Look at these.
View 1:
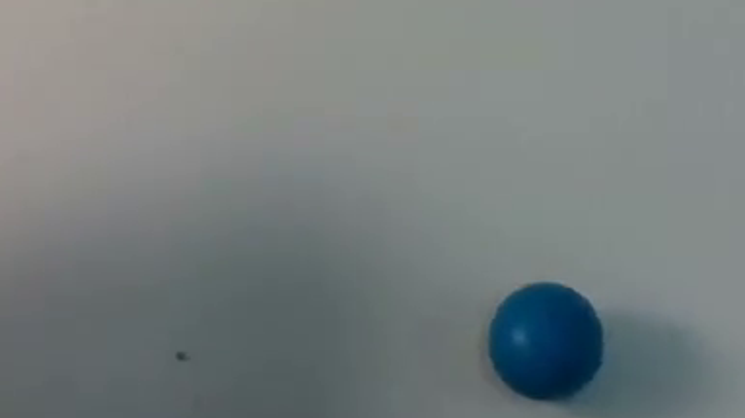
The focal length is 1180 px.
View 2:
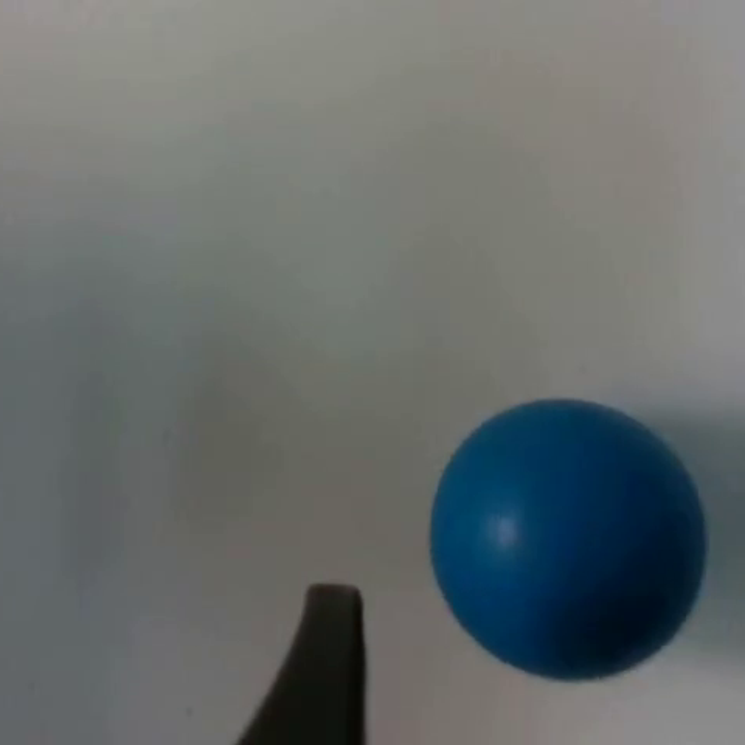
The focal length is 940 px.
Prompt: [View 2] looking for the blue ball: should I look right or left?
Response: Right.

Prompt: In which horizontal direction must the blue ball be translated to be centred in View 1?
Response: Left.

